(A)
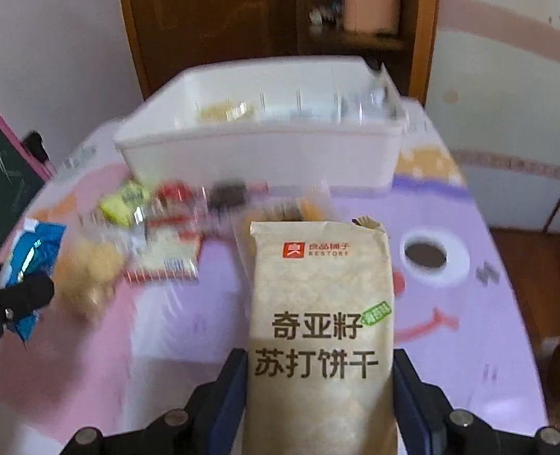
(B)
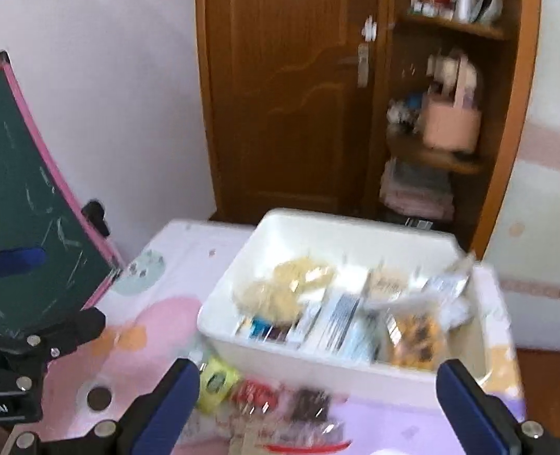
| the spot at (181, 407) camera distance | 9.2cm |
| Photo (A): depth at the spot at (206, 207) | 31.7cm |
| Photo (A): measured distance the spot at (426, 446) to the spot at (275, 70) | 50.6cm |
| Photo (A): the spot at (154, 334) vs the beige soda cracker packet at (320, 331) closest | the beige soda cracker packet at (320, 331) |
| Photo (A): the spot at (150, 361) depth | 21.5cm |
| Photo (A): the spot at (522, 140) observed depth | 86.1cm |
